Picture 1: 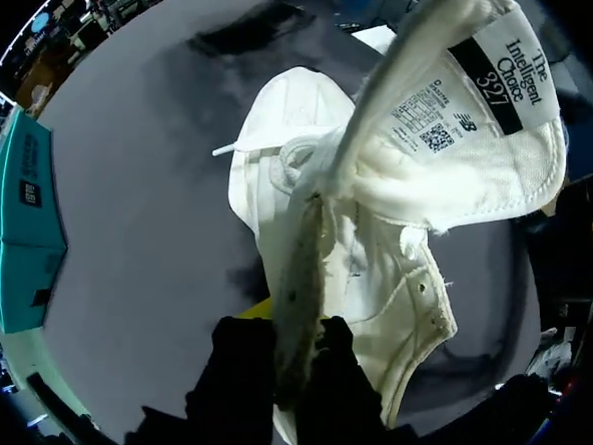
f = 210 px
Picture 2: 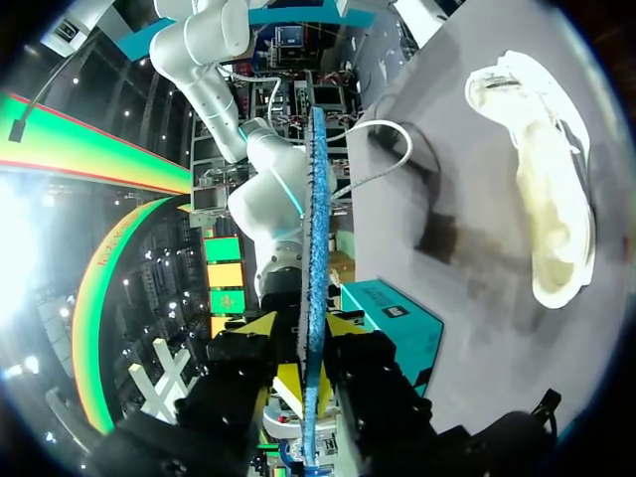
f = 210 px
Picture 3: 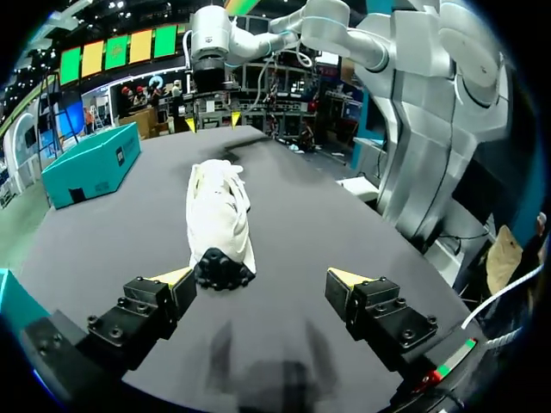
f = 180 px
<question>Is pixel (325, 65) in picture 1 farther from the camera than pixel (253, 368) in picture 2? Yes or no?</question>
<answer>yes</answer>
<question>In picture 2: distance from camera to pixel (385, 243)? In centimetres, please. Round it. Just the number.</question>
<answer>65</answer>
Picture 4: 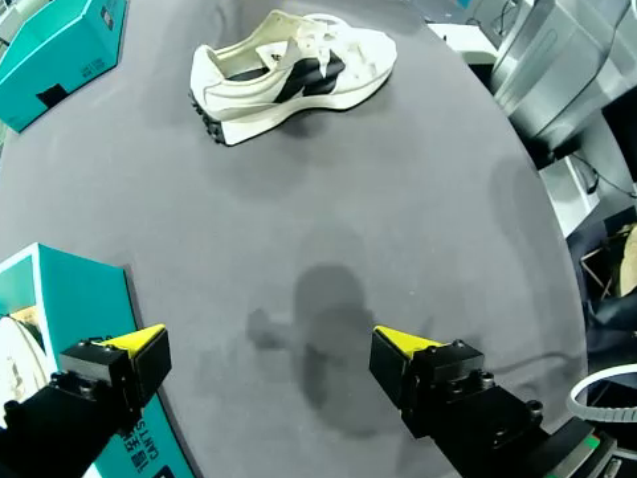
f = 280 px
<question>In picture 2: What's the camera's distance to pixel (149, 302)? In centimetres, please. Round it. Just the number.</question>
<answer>390</answer>
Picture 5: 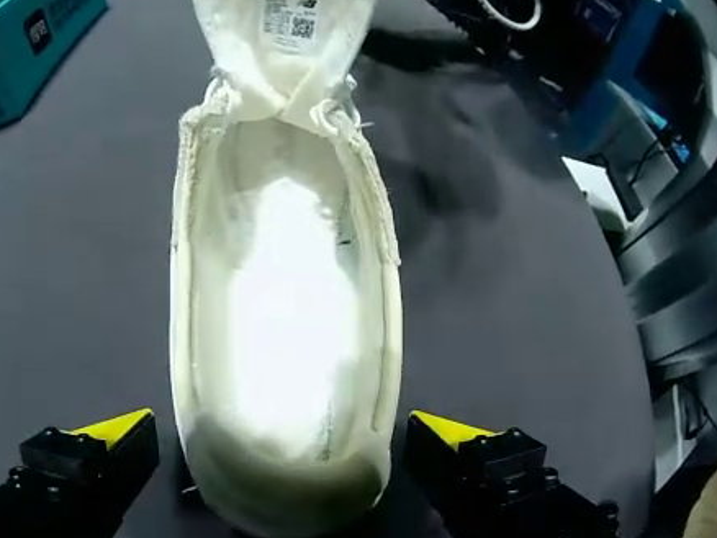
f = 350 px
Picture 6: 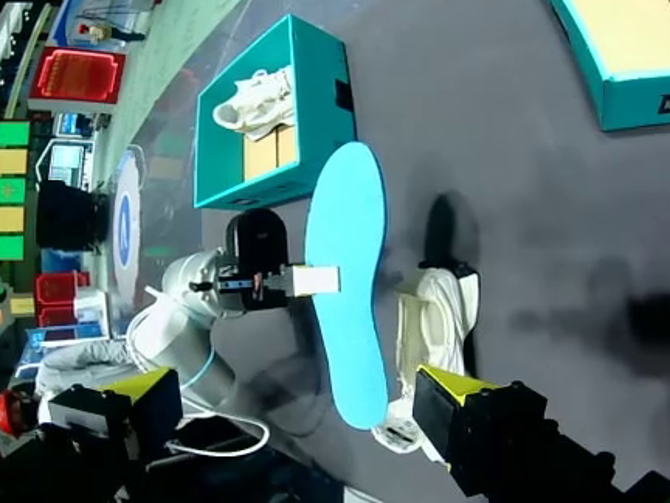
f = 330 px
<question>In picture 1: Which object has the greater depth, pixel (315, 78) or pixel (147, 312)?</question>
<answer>pixel (315, 78)</answer>
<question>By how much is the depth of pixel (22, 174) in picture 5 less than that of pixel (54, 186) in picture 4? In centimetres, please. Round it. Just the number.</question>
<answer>10</answer>
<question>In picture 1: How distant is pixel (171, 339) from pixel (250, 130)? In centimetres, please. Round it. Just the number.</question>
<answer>26</answer>
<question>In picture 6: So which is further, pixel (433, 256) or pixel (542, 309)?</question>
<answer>pixel (433, 256)</answer>
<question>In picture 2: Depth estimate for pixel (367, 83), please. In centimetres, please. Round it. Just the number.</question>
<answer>194</answer>
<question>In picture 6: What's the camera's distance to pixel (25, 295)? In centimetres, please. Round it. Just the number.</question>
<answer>494</answer>
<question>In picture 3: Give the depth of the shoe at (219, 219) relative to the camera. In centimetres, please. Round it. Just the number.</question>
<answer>18</answer>
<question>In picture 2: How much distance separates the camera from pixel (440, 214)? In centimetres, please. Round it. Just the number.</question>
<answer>37</answer>
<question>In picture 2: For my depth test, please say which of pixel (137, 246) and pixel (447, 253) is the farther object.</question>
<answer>pixel (137, 246)</answer>
